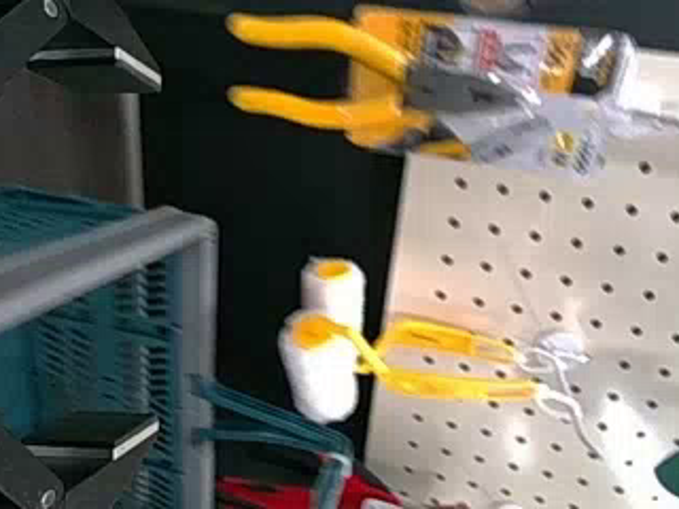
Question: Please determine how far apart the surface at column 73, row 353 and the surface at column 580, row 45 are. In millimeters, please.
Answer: ~393 millimeters

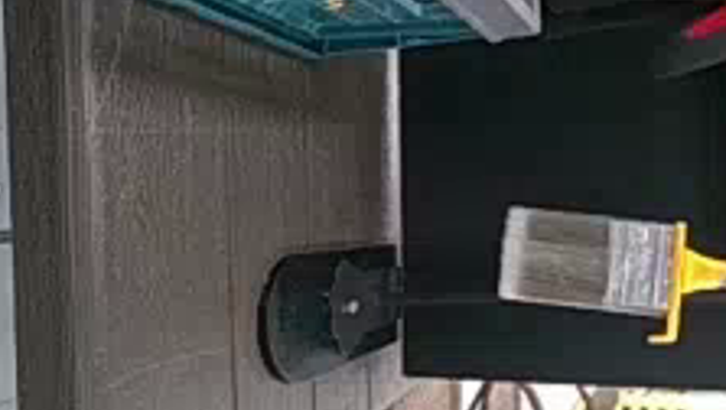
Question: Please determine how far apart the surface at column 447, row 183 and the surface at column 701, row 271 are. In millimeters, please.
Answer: ~219 millimeters

